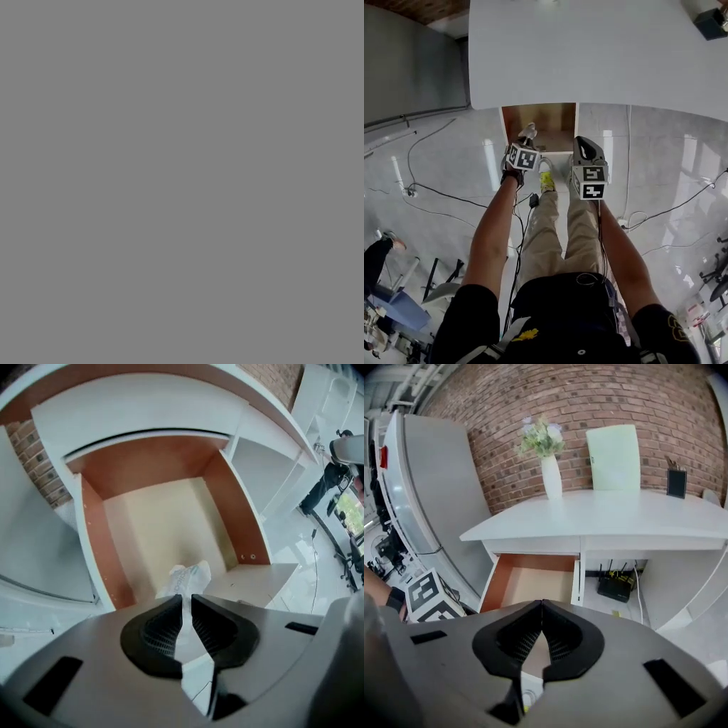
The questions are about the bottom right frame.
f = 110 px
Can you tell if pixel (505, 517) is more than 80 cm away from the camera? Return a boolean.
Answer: False
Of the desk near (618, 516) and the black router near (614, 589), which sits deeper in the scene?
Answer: The black router.
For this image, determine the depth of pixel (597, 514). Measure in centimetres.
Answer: 20.4 cm.
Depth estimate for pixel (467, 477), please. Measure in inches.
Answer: 22.5 in.
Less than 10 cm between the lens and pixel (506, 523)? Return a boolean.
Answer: False
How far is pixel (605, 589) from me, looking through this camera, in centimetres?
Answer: 71.6 cm.
